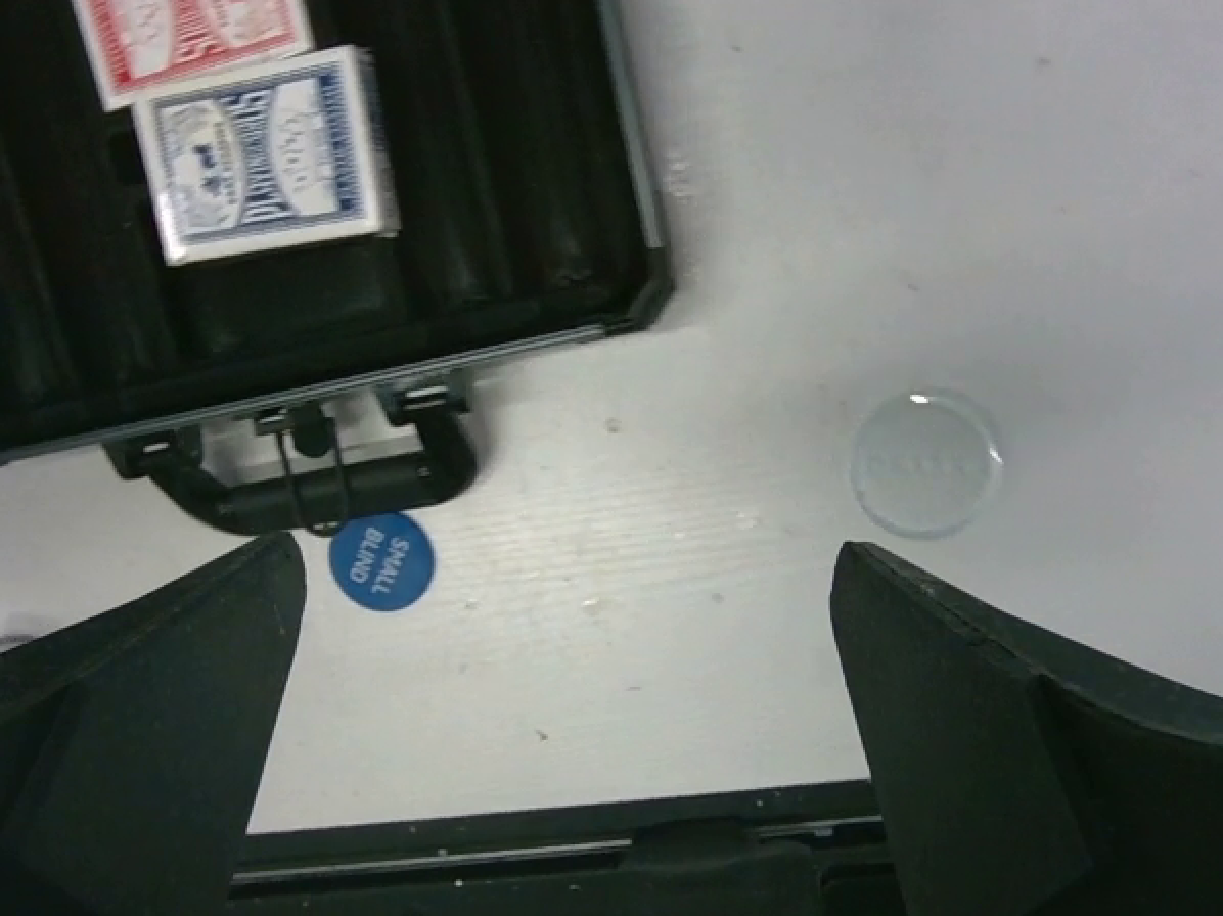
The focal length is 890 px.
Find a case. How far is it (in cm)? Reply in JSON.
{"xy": [68, 344], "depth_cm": 38.2}
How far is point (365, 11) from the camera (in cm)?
33.5
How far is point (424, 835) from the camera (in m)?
0.44
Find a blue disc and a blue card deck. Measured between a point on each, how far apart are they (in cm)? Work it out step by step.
Blue disc: at (381, 548), depth ≈ 40.3 cm
Blue card deck: at (266, 164), depth ≈ 33.2 cm
Difference across the image ≈ 15.5 cm
Depth difference = 40.3 − 33.2 = 7.1 cm
Straight-line distance = √(difference across the image² + depth difference²) = √(15.5² + 7.1²) = 17.0 cm
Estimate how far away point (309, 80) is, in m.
0.32
